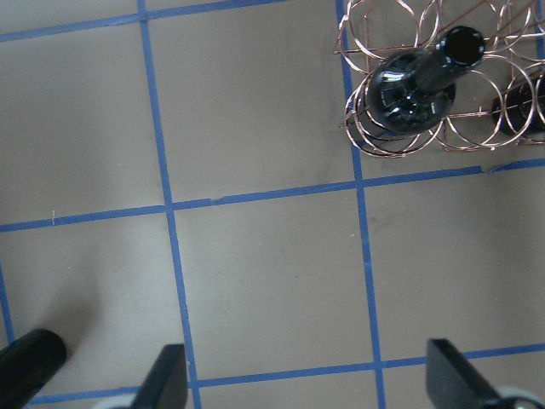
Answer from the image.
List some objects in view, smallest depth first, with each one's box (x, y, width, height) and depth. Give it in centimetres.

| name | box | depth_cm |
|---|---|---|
| black cylinder | [415, 26, 70, 68] | 23.6 |
| dark glass bottle | [366, 26, 119, 108] | 30.4 |
| dark glass bottle | [492, 72, 53, 63] | 40.6 |
| black cylinder | [0, 330, 66, 79] | 45.4 |

